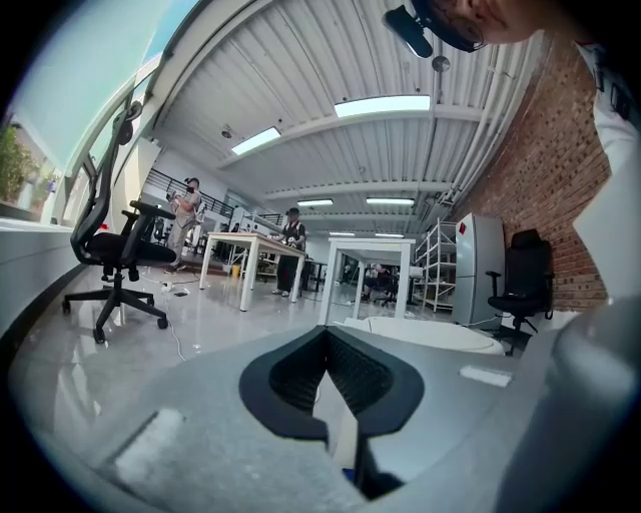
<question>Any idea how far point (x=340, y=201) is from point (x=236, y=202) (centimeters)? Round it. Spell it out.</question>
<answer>Three hundred thirty-nine centimetres.</answer>
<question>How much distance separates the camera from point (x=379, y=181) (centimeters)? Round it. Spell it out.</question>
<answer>Three hundred thirty-five centimetres.</answer>
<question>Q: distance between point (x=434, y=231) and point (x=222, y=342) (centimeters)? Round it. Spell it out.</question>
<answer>Four hundred twenty centimetres.</answer>
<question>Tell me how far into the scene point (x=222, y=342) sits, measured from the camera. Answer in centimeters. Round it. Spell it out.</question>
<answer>Seventy centimetres.</answer>
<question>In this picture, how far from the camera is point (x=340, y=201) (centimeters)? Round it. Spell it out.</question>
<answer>Four hundred sixty-one centimetres.</answer>
